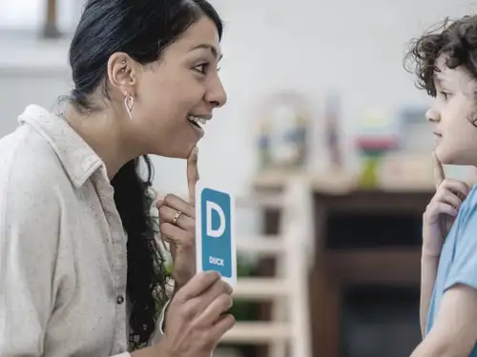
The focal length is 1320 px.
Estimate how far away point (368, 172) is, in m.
3.945
